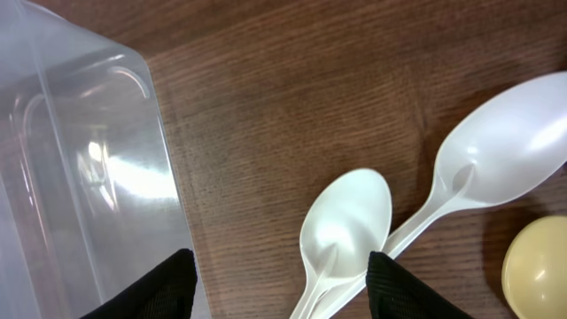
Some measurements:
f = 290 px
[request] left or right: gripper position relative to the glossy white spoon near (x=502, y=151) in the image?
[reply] Left.
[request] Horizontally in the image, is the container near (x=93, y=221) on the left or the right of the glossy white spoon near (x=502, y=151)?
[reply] Left.
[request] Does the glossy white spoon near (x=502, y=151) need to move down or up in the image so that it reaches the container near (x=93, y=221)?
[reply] Down.
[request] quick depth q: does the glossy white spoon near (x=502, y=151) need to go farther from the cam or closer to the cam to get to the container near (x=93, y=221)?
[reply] Farther.
